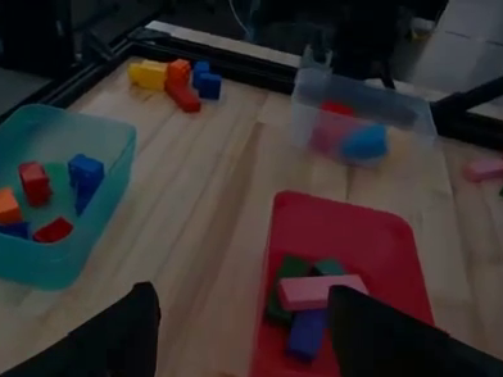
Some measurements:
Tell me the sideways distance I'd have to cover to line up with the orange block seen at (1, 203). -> 20.0 cm to the left
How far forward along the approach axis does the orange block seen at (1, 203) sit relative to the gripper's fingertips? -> ~26.2 cm
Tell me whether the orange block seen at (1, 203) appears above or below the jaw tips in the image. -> above
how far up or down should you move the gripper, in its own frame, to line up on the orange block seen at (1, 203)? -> 4.5 cm down
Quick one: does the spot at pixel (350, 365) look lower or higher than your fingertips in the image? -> lower
